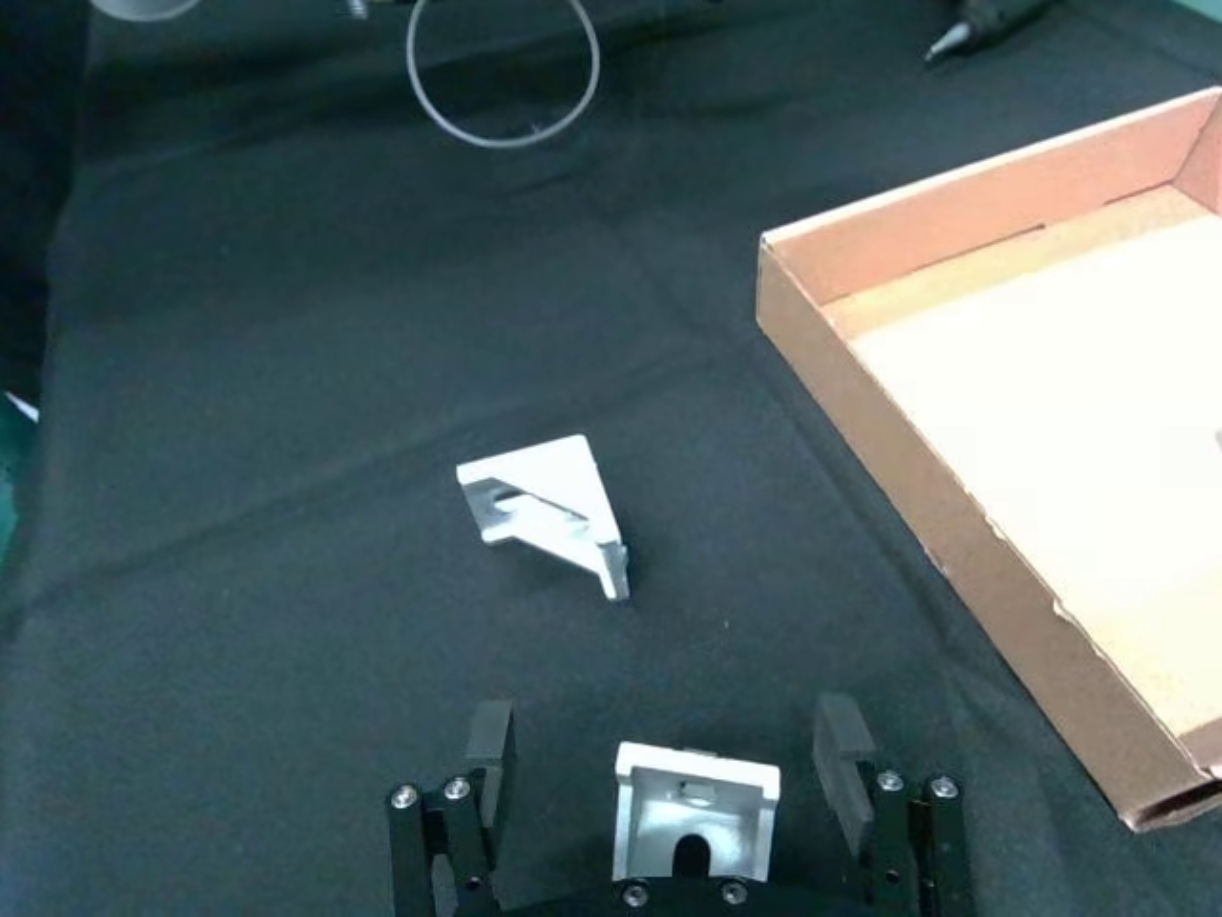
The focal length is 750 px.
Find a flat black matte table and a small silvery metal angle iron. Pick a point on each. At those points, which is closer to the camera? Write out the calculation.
Flat black matte table: at (230, 574), depth ~ 25.0 cm
Small silvery metal angle iron: at (695, 818), depth ~ 18.3 cm
Comparison: 18.3 < 25.0
Closer: small silvery metal angle iron
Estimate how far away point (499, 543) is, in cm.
24.8
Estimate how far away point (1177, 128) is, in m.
0.30
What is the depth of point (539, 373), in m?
0.29
